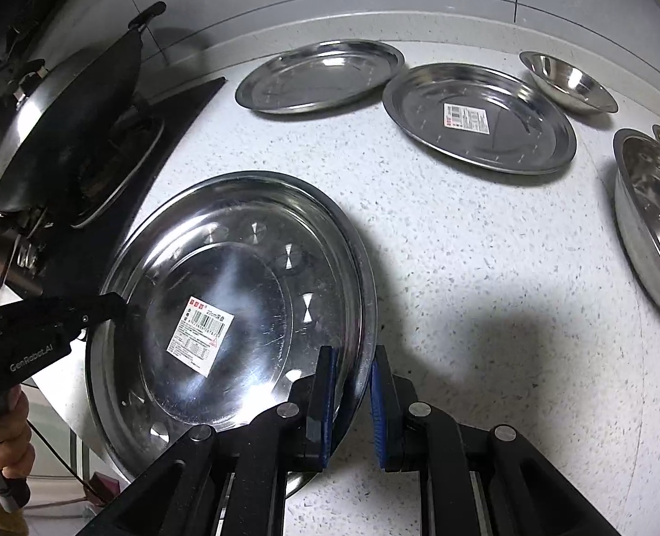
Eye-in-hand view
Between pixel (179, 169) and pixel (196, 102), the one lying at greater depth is pixel (196, 102).
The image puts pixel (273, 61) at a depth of 29.4 centimetres.
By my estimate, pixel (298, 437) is 7.2 centimetres from the camera.
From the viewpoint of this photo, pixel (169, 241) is 18.8 centimetres away.
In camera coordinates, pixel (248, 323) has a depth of 15.3 centimetres.
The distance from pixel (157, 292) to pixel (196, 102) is 29.2 centimetres.
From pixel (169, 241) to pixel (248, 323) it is 9.6 centimetres.
